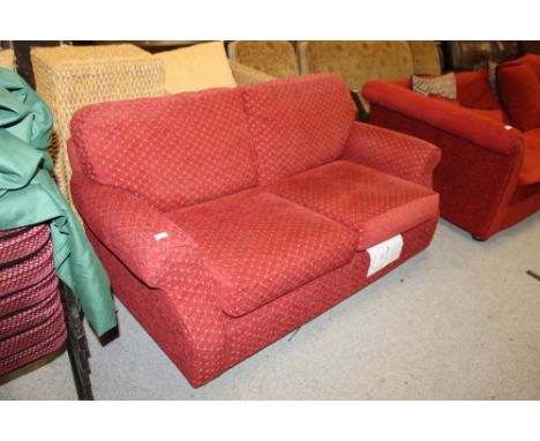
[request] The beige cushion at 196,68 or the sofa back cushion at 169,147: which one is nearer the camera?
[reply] sofa back cushion
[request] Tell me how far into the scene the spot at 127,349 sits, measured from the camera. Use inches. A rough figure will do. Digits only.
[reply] 87
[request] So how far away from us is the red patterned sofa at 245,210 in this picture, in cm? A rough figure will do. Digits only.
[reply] 227
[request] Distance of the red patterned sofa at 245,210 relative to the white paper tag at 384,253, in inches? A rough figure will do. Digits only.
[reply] 24
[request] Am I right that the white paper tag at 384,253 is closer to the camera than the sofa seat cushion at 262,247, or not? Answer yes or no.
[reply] No.
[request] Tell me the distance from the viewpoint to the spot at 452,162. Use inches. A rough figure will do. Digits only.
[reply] 114
